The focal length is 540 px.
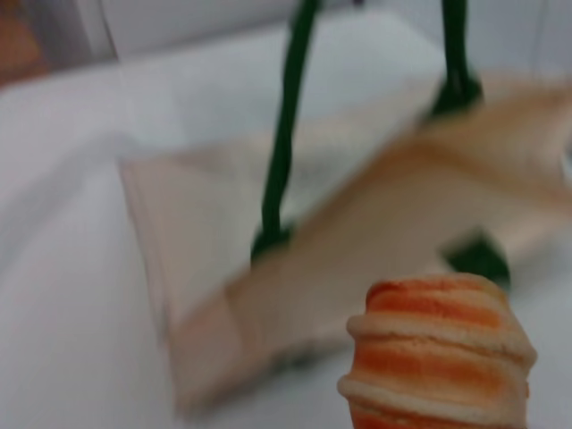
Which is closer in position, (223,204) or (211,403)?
(211,403)

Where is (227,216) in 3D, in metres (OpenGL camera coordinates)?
(-0.059, -0.001, -0.496)

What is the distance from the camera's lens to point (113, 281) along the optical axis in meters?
0.456

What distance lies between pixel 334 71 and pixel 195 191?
0.295m

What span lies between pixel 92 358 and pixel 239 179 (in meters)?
0.222

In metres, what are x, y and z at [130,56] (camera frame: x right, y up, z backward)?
(-0.233, 0.230, -0.790)

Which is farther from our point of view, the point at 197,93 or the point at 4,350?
the point at 197,93

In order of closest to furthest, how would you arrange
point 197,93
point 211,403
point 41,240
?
point 211,403 → point 41,240 → point 197,93

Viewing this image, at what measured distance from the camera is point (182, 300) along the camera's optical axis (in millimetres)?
420

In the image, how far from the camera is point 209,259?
0.452 metres

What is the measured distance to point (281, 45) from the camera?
2.642 ft

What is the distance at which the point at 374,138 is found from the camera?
585mm

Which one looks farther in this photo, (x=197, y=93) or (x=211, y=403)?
(x=197, y=93)

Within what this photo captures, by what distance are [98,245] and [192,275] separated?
110 millimetres

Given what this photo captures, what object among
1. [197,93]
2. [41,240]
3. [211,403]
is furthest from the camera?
[197,93]

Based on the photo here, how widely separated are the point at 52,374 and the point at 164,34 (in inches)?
21.35

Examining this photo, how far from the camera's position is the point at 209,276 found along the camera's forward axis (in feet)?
1.432

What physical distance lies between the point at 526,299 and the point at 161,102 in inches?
19.44

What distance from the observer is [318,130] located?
608mm

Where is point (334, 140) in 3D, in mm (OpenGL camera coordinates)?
(46, 82, -587)

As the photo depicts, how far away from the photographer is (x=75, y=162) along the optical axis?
0.602 metres

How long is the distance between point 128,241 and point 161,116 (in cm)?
22.6

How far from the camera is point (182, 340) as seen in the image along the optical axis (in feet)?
1.277
